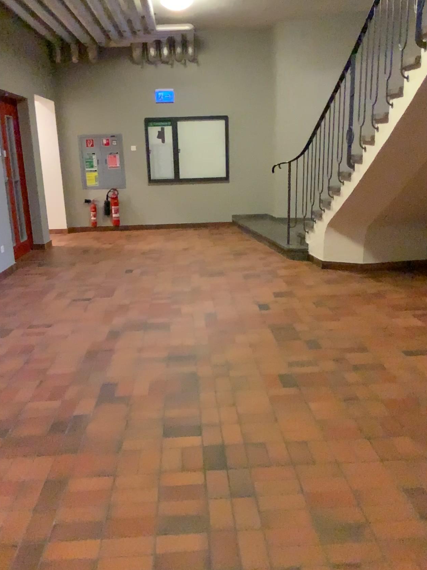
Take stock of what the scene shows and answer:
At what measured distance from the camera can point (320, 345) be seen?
3947mm

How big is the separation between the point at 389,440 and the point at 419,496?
44cm

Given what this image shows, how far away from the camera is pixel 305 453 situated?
2555 millimetres

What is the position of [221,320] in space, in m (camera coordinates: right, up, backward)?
(0.06, -0.30, -4.63)

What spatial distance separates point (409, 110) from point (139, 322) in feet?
8.84

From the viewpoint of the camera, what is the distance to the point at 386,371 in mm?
3457

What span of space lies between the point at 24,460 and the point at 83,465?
0.30 meters

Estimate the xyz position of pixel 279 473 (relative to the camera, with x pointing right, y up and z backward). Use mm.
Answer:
(292, -833, -2398)

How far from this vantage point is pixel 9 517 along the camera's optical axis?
216cm

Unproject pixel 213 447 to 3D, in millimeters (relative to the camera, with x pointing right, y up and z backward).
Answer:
(-1, -790, -2628)

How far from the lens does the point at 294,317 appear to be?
182 inches

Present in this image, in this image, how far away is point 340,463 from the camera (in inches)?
96.9

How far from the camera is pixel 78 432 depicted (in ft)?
9.20

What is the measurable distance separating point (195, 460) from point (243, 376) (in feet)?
3.32

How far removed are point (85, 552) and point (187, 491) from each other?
0.50m

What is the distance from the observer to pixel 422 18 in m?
3.55

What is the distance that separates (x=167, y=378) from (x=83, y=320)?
1.56 m

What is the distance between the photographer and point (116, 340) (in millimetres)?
4193
